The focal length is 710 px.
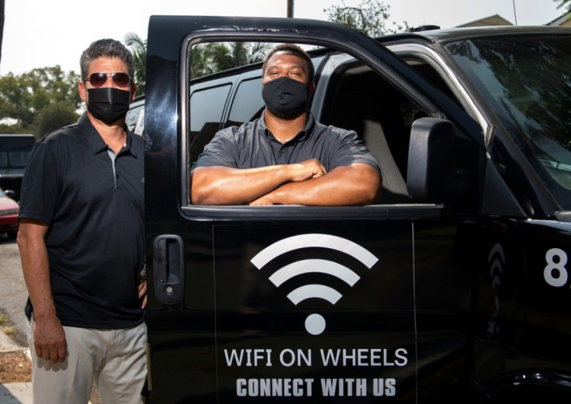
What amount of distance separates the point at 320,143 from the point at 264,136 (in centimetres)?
22

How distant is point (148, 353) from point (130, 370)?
58cm

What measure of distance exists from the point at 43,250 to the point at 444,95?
1.51 meters

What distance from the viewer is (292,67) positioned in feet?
8.85

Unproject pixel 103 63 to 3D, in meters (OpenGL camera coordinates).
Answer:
(-0.70, 0.53, -2.73)

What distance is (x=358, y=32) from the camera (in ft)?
8.12

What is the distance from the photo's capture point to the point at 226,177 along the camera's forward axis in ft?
7.89

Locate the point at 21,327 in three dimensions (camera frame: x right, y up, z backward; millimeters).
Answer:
(-2688, -1279, -7258)

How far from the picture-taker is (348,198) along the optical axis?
2.36 meters

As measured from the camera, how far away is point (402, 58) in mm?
2941

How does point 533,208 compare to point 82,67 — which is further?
point 82,67

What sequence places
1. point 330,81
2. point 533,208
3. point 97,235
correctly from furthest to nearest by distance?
point 330,81
point 97,235
point 533,208

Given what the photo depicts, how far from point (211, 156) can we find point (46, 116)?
70.7 metres

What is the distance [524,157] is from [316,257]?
74cm

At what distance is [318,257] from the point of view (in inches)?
89.4

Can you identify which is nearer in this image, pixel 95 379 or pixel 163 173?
pixel 163 173

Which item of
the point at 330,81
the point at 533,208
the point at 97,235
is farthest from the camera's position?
the point at 330,81

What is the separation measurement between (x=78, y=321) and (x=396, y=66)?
1.47m

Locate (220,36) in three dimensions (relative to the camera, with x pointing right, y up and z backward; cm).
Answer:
(-22, 57, -243)

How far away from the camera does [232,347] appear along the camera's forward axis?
2.31 m

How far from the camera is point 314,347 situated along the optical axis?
2.31 m

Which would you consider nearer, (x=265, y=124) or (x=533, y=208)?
(x=533, y=208)

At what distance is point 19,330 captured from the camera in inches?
280
